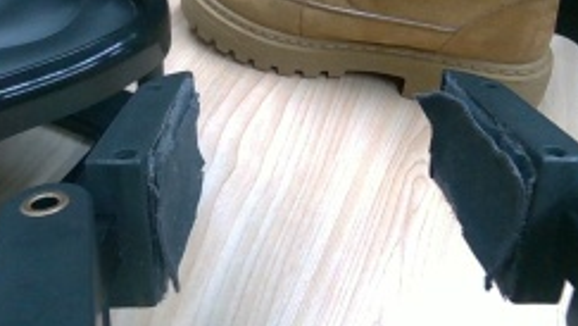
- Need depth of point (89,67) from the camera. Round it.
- 8 in
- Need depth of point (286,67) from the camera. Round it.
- 15 in
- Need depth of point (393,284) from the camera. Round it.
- 11 in
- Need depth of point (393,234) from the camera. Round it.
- 12 in
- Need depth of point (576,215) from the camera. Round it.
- 3 in
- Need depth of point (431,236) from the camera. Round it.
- 12 in
